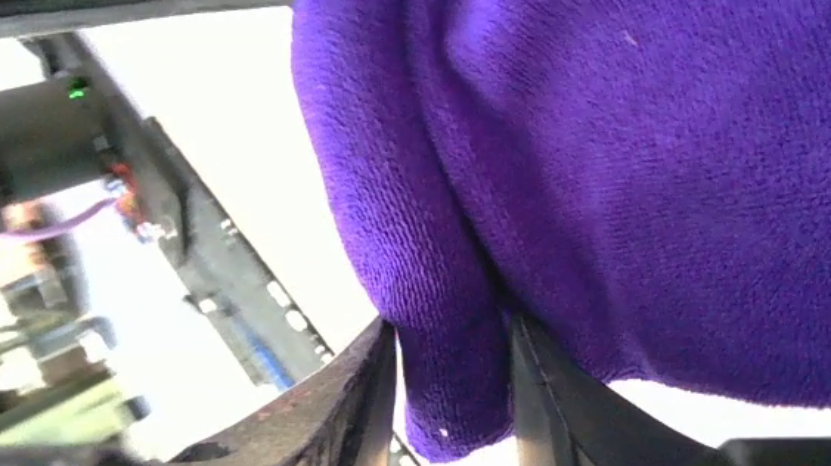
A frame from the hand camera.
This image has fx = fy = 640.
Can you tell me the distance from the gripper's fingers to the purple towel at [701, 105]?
Around 7.4 cm to the purple towel.
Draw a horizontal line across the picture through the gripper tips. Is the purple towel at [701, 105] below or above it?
The purple towel at [701, 105] appears above the gripper tips in the picture.
